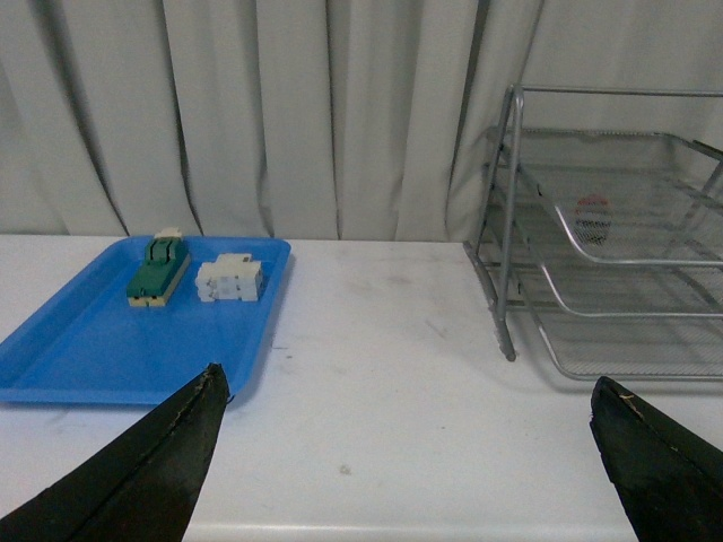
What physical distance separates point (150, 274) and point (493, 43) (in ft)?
1.740

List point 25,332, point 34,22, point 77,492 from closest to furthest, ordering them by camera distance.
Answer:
point 77,492 → point 25,332 → point 34,22

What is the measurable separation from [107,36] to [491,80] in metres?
0.497

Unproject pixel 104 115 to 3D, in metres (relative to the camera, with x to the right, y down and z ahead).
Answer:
(-0.357, -0.225, 0.621)

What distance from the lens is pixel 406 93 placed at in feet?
2.006

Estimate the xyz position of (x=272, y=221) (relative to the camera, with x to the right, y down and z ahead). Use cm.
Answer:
(-14.2, -9.0, 72.6)

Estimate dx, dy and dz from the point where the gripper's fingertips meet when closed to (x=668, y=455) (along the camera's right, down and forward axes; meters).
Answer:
(0.043, 0.009, -0.026)

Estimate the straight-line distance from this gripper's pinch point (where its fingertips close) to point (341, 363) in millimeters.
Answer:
398

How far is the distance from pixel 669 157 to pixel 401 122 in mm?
387

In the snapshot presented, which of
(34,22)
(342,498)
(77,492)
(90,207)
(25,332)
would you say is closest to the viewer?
(77,492)

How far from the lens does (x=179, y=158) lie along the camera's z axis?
2.169ft

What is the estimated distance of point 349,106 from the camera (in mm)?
607

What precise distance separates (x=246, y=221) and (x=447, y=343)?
0.386 meters

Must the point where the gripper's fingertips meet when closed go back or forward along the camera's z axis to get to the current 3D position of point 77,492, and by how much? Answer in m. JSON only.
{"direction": "back", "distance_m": 0.038}

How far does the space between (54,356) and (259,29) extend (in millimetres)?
452

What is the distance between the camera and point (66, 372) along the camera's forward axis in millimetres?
471

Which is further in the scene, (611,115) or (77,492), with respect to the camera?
(611,115)

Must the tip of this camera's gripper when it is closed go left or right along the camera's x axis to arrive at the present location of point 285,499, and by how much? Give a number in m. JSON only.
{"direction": "left", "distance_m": 0.068}

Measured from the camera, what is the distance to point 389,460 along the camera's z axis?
38.5 centimetres

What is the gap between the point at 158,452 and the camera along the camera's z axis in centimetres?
7.3

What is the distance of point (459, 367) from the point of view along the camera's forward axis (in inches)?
19.21

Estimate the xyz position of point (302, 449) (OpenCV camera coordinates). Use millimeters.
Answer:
(-51, 150, 392)

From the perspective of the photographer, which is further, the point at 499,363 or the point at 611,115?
the point at 611,115

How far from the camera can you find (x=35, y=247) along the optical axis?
72.0 cm

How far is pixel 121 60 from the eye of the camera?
582 mm

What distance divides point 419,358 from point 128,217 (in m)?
0.522

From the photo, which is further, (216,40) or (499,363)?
(216,40)
